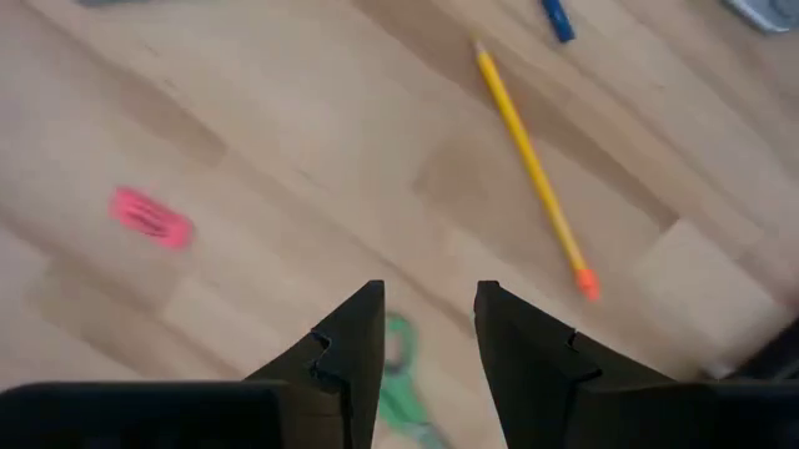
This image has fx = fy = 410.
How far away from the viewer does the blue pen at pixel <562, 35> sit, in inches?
8.9in.
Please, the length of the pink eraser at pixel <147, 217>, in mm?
54mm.
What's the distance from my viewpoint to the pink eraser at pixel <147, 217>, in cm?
25.9cm.
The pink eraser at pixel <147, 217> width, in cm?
2.2cm.
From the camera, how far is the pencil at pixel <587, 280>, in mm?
267mm.
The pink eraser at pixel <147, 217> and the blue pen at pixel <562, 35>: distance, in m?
0.275m.
